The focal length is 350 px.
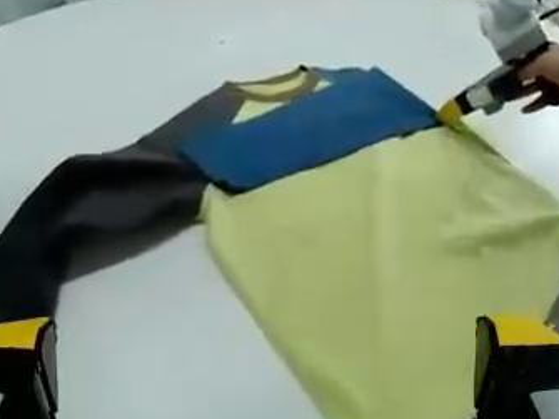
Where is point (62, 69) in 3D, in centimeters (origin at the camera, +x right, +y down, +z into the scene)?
(-36.3, -22.4, 47.5)

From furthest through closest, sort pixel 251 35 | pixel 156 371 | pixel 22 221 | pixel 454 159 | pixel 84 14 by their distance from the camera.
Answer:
pixel 84 14
pixel 251 35
pixel 454 159
pixel 22 221
pixel 156 371

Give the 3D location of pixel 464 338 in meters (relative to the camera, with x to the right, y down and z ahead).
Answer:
(0.137, 0.099, 0.226)

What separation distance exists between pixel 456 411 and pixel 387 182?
0.219 m

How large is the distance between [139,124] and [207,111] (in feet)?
0.270

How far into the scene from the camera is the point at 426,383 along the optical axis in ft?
0.673

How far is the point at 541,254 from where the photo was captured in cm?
27.7

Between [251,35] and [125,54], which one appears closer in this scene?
[125,54]

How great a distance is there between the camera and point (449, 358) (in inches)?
8.50

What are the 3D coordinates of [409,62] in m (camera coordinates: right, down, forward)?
(0.231, -0.251, 0.551)

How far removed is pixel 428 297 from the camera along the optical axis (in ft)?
0.818

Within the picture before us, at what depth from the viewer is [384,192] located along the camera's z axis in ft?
1.060

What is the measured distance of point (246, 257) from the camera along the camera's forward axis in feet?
0.877

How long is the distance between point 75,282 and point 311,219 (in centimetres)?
19.8

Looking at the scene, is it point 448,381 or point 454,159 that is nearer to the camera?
point 448,381

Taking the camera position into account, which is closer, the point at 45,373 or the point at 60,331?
the point at 45,373

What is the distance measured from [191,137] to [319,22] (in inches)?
18.59

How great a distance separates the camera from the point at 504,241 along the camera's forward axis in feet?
0.946

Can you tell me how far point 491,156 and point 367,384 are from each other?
12.57 inches

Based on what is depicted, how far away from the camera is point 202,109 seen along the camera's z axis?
1.305 ft

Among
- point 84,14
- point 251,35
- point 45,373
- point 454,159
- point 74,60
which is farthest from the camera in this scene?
point 84,14

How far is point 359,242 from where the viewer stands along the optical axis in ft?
0.926

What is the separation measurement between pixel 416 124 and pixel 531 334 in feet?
1.180
